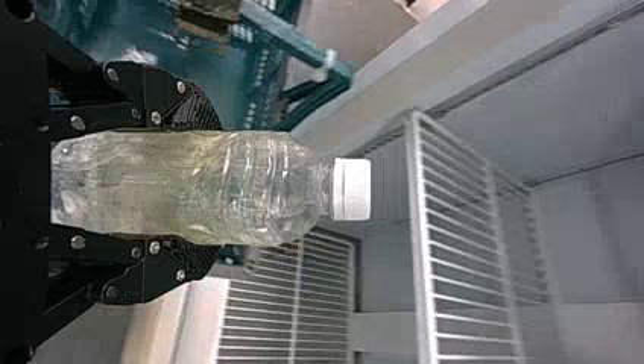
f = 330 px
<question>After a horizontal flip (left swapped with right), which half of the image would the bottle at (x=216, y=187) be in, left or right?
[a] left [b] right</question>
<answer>b</answer>
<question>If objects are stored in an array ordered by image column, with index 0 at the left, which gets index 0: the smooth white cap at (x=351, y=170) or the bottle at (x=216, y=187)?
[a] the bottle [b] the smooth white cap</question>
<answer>a</answer>
